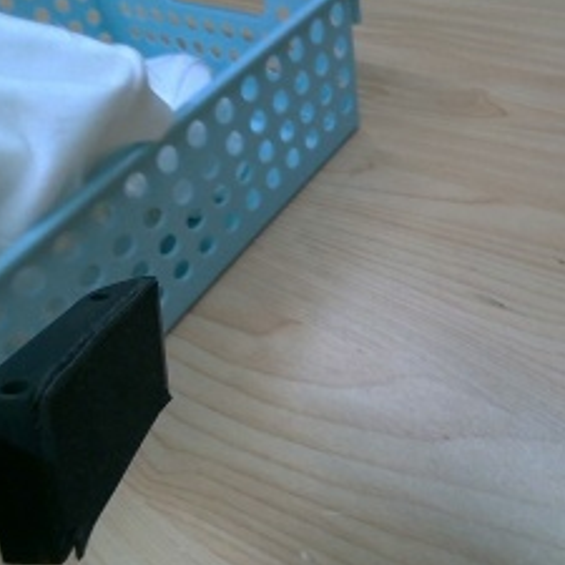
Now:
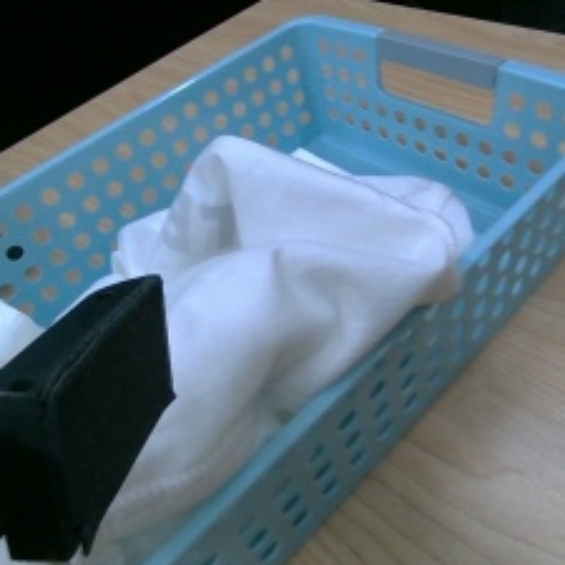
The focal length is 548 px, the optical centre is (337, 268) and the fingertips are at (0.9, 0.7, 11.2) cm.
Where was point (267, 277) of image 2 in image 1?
out of view
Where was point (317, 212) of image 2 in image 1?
[7, 54]
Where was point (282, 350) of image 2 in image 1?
out of view
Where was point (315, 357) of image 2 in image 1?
[12, 196]
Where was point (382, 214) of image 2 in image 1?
[76, 52]
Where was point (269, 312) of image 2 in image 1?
out of view
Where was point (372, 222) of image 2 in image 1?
[65, 59]
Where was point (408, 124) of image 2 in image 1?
[199, 29]
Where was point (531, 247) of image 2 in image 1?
[293, 112]
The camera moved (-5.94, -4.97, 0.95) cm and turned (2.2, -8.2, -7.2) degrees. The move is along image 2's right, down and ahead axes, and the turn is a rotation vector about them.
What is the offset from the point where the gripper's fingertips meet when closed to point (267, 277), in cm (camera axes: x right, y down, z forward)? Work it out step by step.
Same point in image 1: out of view, so can't triangulate
Depth ≈ 14.0 cm
Right of the camera = (x − centre x) × depth ÷ focal length = (267 − 337) × 14.0 ÷ 548 = -1.8 cm
Down from the camera = (y − centre y) × depth ÷ focal length = (277 − 268) × 14.0 ÷ 548 = 0.2 cm
From the fingertips = (right, down, depth) − fingertips = (-1.8, 0.2, 14.0) − (0.9, 0.7, 11.2) = (-2.7, -0.5, 2.8) cm
Between the fingers? no
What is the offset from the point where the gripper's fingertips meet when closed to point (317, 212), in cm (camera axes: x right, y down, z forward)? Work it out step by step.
Same point in image 1: (7, 54)
Lens distortion: small
Corrected for the turn = (7, 54) rotated by (-2.2, 8.2, 7.2) degrees = (135, 60)
Disparity in x = 135 − 317 = -182 px
Pixels from centre = 135 − 337 = -202 px
Depth = (focal length × move right − pixels from centre × move ahead) ÷ disparity = (548 × (-5.94) − (-202) × 0.95) ÷ (-182) = (-3255.12 − (-191.9)) ÷ (-182) = -3063.22 ÷ (-182) = 16.8 cm
Right of the camera = (x − centre x) × depth ÷ focal length = (317 − 337) × 16.8 ÷ 548 = -0.6 cm
Down from the camera = (y − centre y) × depth ÷ focal length = (212 − 268) × 16.8 ÷ 548 = -1.7 cm
From the fingertips = (right, down, depth) − fingertips = (-0.6, -1.7, 16.8) − (0.9, 0.7, 11.2) = (-1.5, -2.4, 5.6) cm
Between the fingers? no
